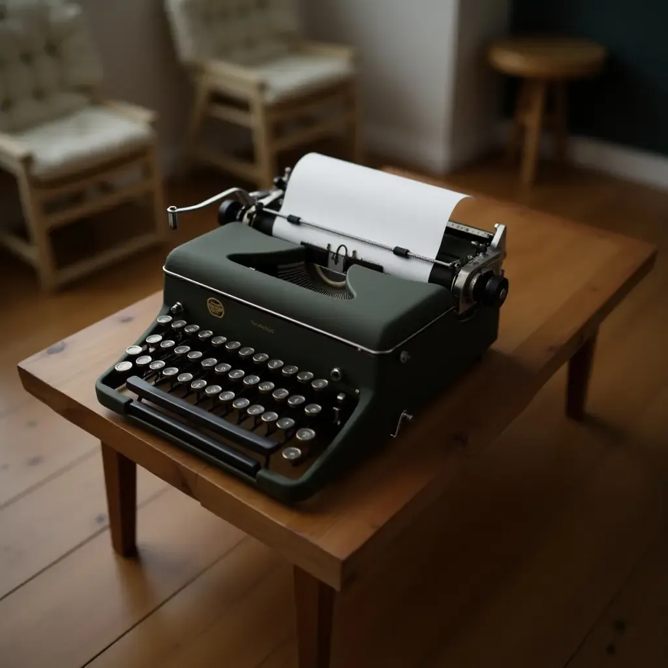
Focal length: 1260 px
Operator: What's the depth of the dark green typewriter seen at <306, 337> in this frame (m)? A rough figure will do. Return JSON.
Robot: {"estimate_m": 1.2}
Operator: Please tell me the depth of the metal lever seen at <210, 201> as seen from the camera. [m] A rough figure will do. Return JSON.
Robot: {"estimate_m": 1.3}
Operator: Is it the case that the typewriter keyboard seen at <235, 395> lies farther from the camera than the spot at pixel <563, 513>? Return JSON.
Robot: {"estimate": false}
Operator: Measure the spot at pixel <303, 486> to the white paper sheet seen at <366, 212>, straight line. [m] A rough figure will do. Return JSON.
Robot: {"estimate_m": 0.3}
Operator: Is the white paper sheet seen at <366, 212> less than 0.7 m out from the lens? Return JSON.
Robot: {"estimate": false}
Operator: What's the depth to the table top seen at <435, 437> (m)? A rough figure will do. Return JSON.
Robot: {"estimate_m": 1.2}
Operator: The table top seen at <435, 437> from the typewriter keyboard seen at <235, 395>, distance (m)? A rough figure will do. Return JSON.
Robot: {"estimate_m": 0.2}
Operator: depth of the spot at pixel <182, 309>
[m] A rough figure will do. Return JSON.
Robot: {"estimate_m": 1.3}
